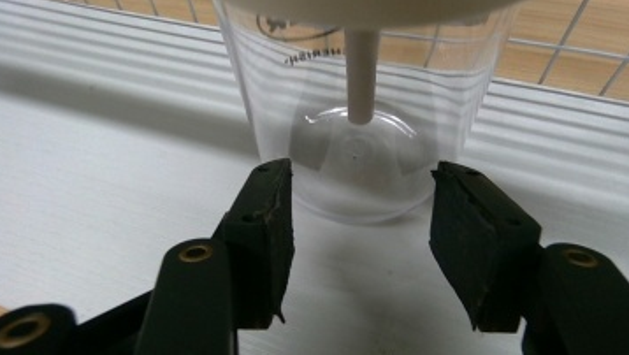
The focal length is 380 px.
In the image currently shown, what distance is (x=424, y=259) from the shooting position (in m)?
0.125

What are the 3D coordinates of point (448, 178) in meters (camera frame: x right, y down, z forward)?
(0.033, 0.000, 0.093)

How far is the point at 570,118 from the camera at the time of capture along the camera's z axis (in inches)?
6.04

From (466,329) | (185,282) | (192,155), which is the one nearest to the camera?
(185,282)

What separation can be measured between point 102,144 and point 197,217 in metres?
0.059

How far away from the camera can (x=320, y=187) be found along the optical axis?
0.128 metres

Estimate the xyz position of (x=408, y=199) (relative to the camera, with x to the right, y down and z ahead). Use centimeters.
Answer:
(3.3, 0.8, 13.4)

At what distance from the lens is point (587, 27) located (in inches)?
8.28

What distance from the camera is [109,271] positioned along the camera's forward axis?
132 millimetres

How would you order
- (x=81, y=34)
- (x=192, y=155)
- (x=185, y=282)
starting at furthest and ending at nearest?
(x=81, y=34) → (x=192, y=155) → (x=185, y=282)

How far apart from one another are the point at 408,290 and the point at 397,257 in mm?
11

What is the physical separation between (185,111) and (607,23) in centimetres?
23.6

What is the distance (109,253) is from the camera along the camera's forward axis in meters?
0.136

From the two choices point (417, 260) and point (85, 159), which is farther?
point (85, 159)

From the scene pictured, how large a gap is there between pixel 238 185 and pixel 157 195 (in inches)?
1.22

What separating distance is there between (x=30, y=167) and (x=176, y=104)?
0.063m

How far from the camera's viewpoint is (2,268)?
0.448 ft

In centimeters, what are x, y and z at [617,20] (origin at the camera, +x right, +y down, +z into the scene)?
(17.5, -9.1, 21.2)

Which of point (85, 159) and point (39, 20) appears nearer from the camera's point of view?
point (85, 159)

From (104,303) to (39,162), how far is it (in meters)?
0.075

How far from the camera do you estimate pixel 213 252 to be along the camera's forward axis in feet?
0.228

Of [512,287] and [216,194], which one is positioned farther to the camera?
[216,194]

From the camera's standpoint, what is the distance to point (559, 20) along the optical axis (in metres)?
0.215
